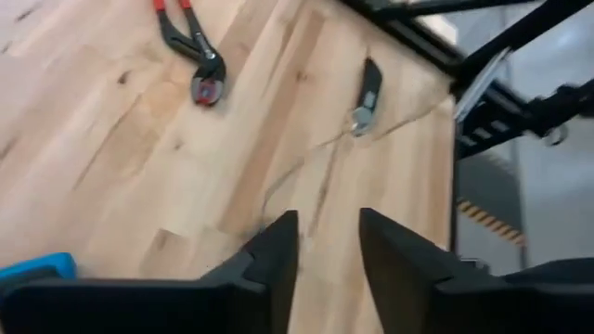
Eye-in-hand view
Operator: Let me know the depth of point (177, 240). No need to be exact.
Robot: approximately 0.32 metres
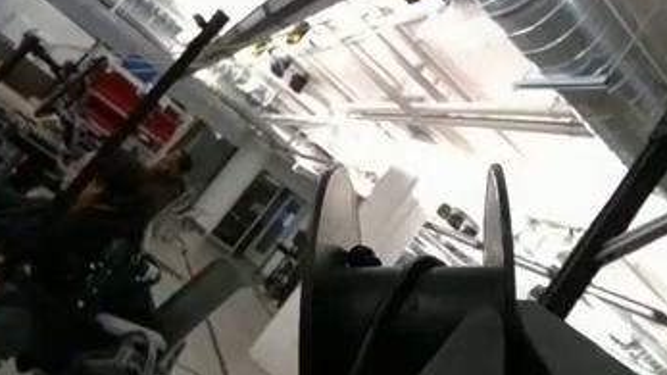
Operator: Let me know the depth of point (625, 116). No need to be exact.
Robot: approximately 2.82 metres
